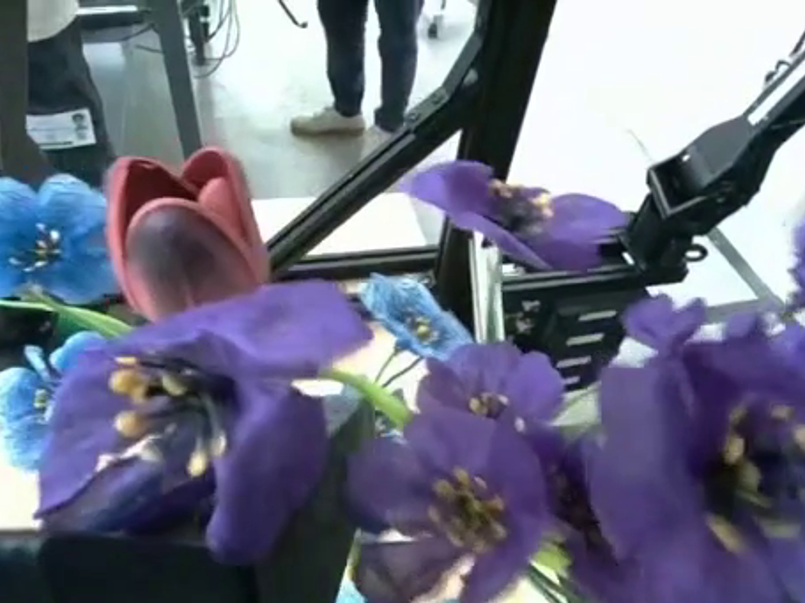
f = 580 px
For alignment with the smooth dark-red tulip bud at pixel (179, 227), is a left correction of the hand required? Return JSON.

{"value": true}

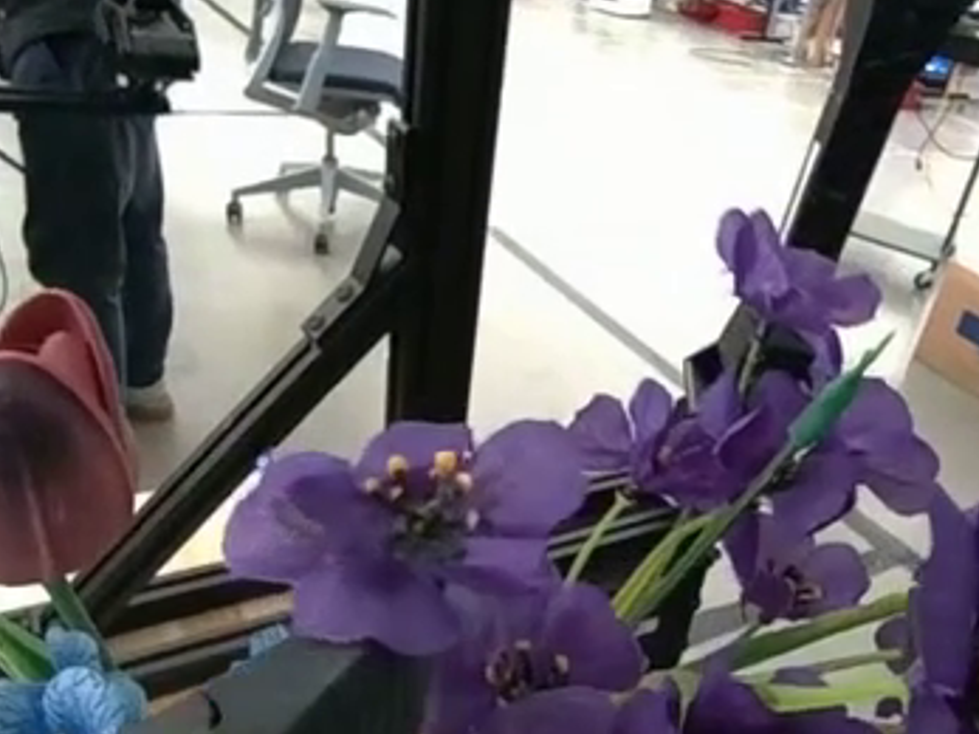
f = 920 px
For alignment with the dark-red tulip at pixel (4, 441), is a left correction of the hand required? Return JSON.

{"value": true}

